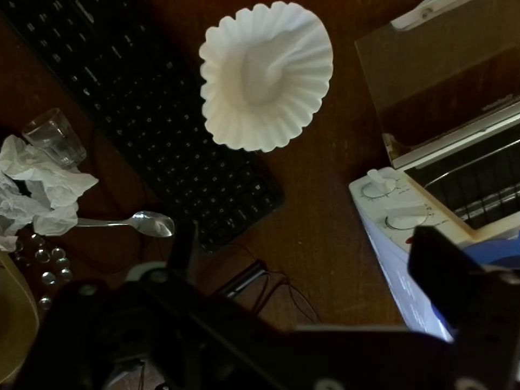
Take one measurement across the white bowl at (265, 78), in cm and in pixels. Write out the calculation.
True size: about 14.5 cm
Opposite edges: (204, 79), (332, 74)
Size in pixels = sqrt((332 - 204)^2 + (79 - 74)^2) = 128 px
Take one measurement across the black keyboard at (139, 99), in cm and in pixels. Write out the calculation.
True size: about 12.8 cm
Opposite edges: (103, 130), (185, 62)
Size in pixels = sqrt((185 - 103)^2 + (130 - 62)^2) = 107 px
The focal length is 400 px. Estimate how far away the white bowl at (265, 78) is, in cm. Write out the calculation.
Depth = focal length * true size / size in pixels = 400 * 14.5 / 128 = 45.3 cm
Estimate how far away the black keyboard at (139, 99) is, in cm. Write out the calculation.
Depth = focal length * true size / size in pixels = 400 * 12.8 / 107 = 47.9 cm
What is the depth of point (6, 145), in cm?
47.2
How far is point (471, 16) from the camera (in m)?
0.465
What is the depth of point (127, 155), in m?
0.496
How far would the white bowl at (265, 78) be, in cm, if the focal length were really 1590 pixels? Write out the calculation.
Depth = focal length * true size / size in pixels = 1590 * 14.5 / 128 = 180.1 cm
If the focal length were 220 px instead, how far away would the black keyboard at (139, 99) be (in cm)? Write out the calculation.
Depth = focal length * true size / size in pixels = 220 * 12.8 / 107 = 26.3 cm
